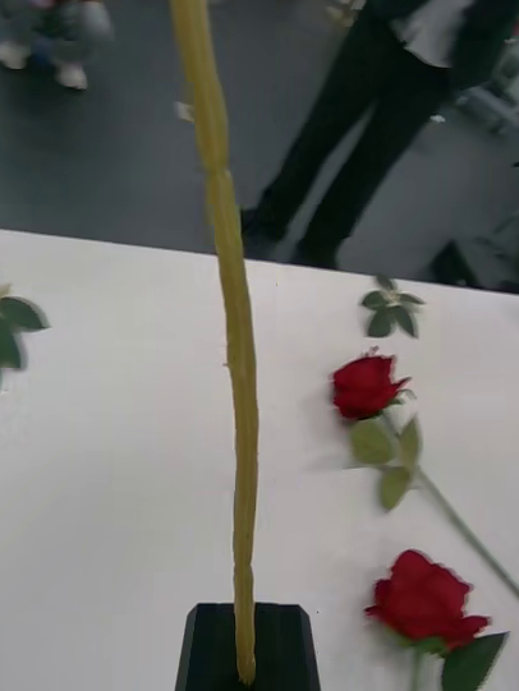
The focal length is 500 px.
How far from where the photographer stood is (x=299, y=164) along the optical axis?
182.2 cm

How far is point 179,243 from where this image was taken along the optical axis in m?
1.851

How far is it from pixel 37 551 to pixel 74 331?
0.664 feet

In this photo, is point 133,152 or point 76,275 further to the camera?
point 133,152

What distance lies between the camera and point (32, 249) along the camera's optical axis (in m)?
0.503

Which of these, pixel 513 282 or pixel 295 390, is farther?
pixel 513 282

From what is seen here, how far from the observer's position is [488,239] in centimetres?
309.1

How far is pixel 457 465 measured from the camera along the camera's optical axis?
0.587 m

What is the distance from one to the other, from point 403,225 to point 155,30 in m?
1.837

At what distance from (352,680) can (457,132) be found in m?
5.139

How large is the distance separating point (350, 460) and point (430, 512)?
102 mm

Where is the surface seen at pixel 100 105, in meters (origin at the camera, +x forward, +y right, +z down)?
(2.174, -0.682, -1.031)

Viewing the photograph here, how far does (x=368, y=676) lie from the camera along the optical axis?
0.380 metres

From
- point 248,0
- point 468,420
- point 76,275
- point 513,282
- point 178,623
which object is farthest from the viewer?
point 248,0

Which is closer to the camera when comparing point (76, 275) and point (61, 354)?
point (61, 354)

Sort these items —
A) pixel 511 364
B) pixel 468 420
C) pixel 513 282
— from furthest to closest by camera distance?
pixel 513 282, pixel 511 364, pixel 468 420

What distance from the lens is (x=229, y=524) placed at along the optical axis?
0.410 m

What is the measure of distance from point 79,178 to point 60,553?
1723 millimetres

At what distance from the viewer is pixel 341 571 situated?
428 millimetres

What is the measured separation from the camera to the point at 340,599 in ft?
1.348

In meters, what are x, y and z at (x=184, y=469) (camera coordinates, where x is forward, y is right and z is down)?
(0.424, -0.064, 0.106)

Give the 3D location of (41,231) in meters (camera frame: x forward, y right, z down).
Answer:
(1.564, -0.679, -0.354)

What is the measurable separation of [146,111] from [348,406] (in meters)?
2.198
